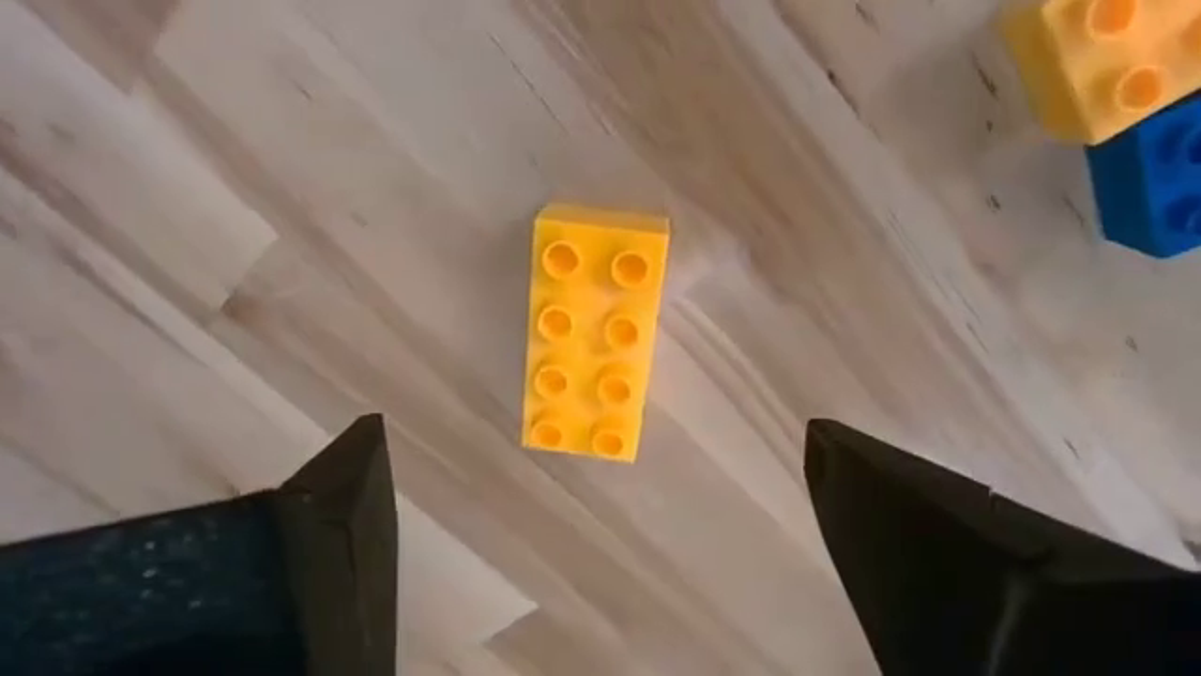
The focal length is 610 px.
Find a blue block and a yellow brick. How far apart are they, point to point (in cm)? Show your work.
Blue block: at (1145, 166), depth ≈ 12.8 cm
Yellow brick: at (597, 246), depth ≈ 13.9 cm
Difference across the image ≈ 11.8 cm
Depth difference = 13.9 - 12.8 = 1.1 cm
Distance = √(difference across the image² + depth difference²) = √(11.8² + 1.1²) = 11.9 cm
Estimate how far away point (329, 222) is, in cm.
16.6
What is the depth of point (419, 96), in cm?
15.1
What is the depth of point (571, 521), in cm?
20.2
